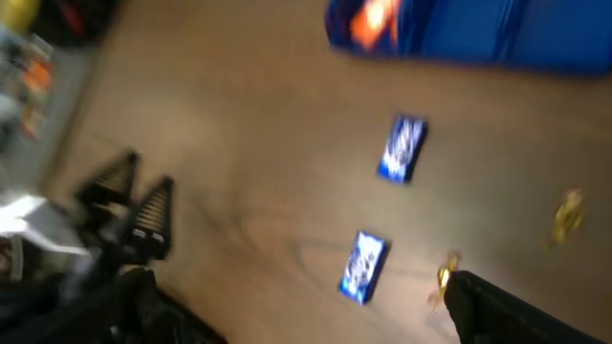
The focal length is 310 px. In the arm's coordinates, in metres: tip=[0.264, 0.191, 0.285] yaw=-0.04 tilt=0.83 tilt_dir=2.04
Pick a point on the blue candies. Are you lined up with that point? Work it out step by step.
Blue candies: at (363, 266)
Where the gripper would land if lowered vertically: (428, 252)
Offset right in the image ≈ -0.070 m
Offset up in the image ≈ -0.018 m
Image right, in the arm's axes = (cos(yaw), sin(yaw)) = (cos(-0.04), sin(-0.04)) = (0.999, -0.040)
Image up, in the arm's axes = (-sin(yaw), cos(yaw)) = (0.040, 0.999)
Move = offset right * image right + offset up * image up = -0.070 * (0.999, -0.040) + (-0.018) * (0.040, 0.999) = (-0.071, -0.015) m
New position = tip + move = (0.264, 0.191) + (-0.071, -0.015) = (0.193, 0.176) m
Distance to move = sqrt((-0.071)^2 + (-0.015)^2) = 0.073 m
Lined up (within 0.02 m)? 0.073 >= 0.02, so no
